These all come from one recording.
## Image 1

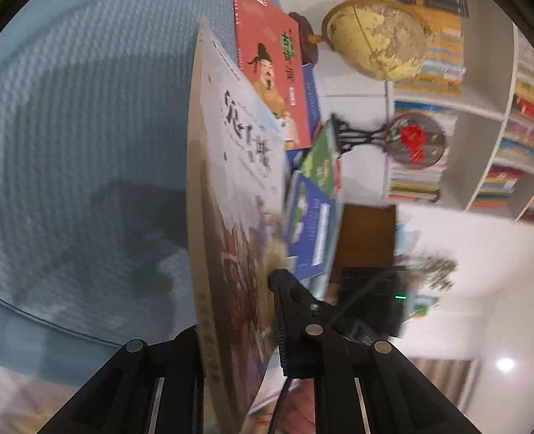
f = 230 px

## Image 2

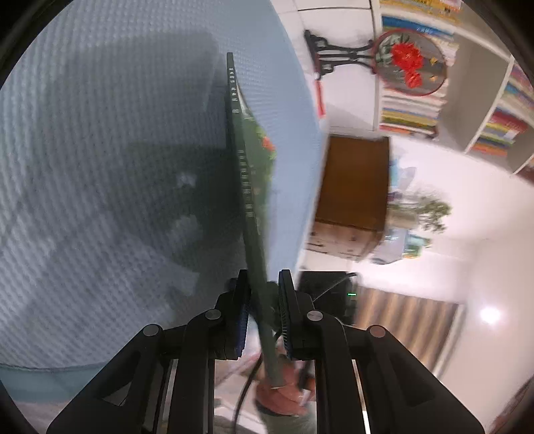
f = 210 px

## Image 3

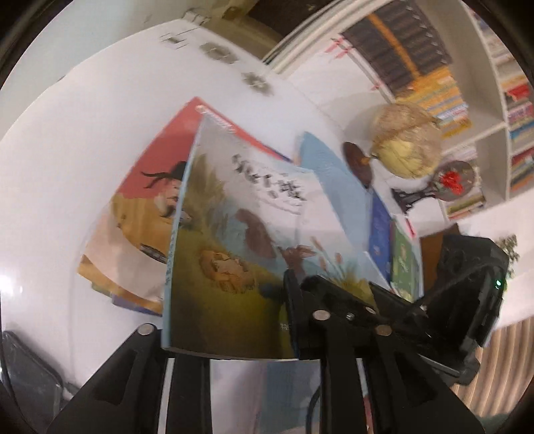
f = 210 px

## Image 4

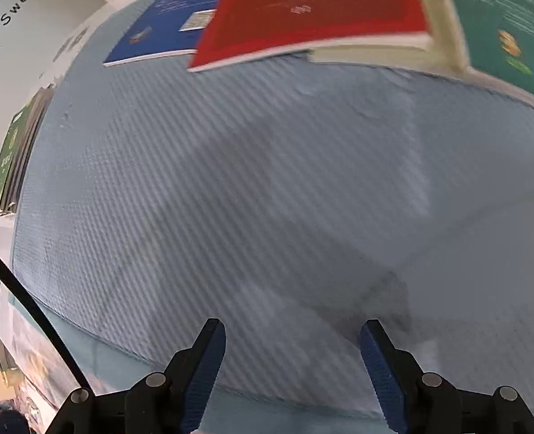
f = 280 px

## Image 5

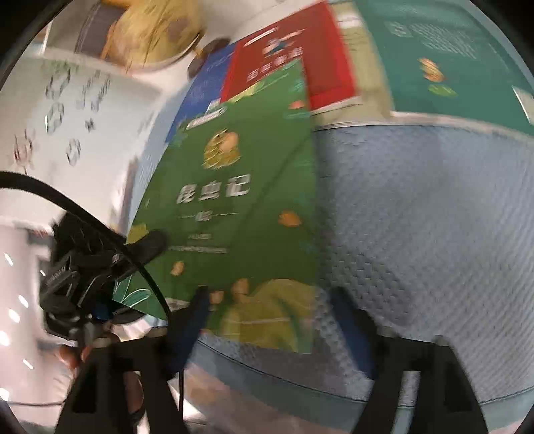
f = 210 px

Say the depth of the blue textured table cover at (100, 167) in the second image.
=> 0.090 metres
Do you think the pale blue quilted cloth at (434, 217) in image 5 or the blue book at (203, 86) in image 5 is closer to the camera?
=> The pale blue quilted cloth
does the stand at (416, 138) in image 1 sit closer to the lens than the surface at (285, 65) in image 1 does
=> No
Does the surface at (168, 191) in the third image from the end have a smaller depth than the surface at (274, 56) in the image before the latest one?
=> Yes
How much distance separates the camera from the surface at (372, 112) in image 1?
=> 0.547 metres
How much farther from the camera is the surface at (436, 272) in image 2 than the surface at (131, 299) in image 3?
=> 1.268 metres
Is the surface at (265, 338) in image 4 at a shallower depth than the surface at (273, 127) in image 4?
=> Yes
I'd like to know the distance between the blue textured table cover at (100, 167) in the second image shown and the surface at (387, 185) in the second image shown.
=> 0.737 metres
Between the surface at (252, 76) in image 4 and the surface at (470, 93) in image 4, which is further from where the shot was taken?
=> The surface at (252, 76) in image 4
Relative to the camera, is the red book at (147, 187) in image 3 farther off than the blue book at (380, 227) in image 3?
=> No
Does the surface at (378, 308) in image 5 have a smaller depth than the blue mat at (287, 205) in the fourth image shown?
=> Yes
